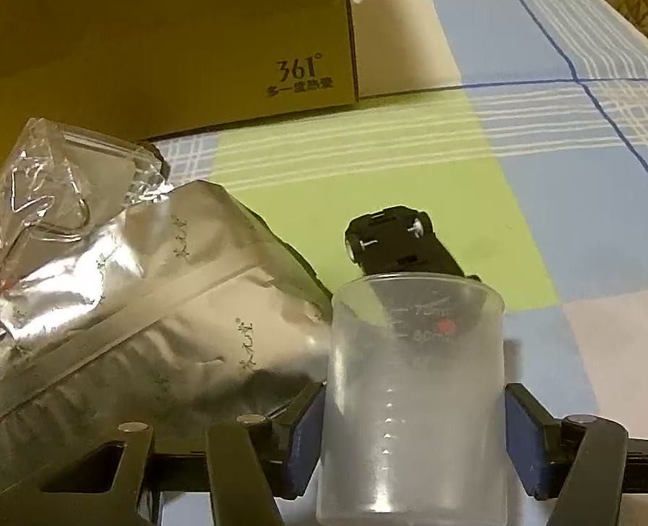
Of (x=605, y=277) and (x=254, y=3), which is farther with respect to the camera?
(x=254, y=3)

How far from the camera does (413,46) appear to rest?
1.146ft

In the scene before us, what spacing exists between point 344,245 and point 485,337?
0.365ft

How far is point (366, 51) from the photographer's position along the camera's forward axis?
1.156 feet

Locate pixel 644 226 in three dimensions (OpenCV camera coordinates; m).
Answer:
(0.141, -0.017, 0.207)

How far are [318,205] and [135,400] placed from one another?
0.436ft

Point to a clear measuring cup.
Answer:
[412, 409]

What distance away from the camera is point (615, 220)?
0.700 ft

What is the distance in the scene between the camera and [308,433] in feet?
0.364

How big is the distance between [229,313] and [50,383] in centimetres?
6.0

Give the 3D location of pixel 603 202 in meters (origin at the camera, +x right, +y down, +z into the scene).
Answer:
(0.127, -0.028, 0.222)

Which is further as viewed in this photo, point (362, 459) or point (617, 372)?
point (617, 372)

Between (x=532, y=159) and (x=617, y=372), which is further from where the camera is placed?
(x=532, y=159)

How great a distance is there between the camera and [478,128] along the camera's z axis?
0.274 meters

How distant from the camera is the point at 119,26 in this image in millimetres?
253

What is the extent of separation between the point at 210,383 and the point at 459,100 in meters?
0.222

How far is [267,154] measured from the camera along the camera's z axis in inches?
11.25

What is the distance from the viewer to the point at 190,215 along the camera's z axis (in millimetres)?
173
